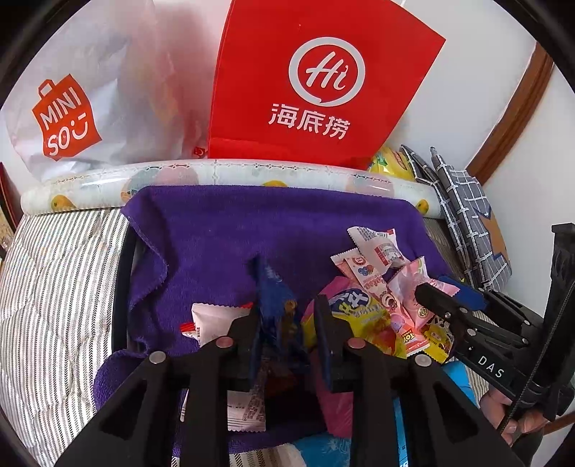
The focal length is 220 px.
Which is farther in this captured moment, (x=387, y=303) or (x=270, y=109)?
(x=270, y=109)

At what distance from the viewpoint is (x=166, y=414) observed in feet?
0.14

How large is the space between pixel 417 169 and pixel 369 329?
0.38 m

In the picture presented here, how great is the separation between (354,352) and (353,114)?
0.819 ft

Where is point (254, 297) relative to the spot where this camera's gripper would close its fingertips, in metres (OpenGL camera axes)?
(-0.030, -0.009, -0.045)

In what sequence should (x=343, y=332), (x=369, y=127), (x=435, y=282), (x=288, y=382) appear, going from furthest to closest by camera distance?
(x=369, y=127) > (x=435, y=282) > (x=288, y=382) > (x=343, y=332)

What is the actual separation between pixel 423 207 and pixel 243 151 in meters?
0.28

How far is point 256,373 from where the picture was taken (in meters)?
0.07

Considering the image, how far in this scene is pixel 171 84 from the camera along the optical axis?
0.558ft

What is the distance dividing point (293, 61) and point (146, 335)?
26.7 cm

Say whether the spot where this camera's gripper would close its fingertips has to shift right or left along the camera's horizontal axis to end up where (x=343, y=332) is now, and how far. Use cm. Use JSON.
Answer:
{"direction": "right", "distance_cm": 2.2}

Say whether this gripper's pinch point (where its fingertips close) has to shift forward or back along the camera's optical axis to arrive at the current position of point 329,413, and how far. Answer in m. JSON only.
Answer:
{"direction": "back", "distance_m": 0.040}

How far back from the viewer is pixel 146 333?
0.12 meters

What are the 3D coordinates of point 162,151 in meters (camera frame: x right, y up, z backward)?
(-0.142, 0.102, -0.198)

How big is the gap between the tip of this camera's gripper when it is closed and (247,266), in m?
0.07

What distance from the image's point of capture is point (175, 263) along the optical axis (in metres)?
0.17

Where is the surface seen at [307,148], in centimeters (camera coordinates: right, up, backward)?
(2.0, 11.8, -25.5)

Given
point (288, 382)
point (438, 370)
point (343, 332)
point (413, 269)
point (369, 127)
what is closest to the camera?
point (438, 370)

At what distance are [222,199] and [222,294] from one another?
0.09 metres

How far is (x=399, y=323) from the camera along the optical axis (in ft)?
0.54

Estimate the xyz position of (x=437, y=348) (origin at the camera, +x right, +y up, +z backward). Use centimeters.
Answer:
(12.9, -9.2, -14.8)

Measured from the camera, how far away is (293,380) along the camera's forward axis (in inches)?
5.15

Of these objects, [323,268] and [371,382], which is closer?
[371,382]

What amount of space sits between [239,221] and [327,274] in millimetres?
100

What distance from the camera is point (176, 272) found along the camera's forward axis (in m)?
0.17

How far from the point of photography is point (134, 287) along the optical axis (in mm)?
130
